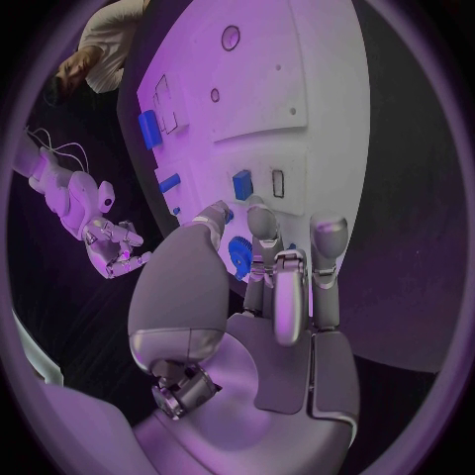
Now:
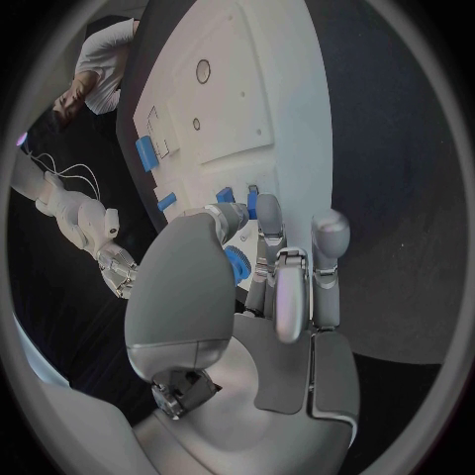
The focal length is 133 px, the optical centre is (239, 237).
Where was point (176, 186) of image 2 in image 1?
[181, 166]
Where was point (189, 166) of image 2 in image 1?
[199, 144]
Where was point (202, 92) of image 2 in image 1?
[226, 61]
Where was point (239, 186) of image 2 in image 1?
[261, 170]
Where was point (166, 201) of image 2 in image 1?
[168, 183]
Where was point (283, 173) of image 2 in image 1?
[313, 162]
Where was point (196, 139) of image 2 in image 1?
[212, 113]
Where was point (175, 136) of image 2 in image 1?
[186, 109]
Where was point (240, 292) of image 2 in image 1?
[243, 286]
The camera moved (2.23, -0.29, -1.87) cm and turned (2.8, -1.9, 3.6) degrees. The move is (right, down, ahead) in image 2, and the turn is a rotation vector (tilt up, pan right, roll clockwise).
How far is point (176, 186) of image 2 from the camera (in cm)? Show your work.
Same point in image 1: (181, 166)
Lens distortion: too large to triangulate
Estimated depth: about 22.1 cm
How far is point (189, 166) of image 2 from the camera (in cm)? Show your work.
Same point in image 1: (199, 144)
Lens distortion: too large to triangulate
Estimated depth: about 19.0 cm
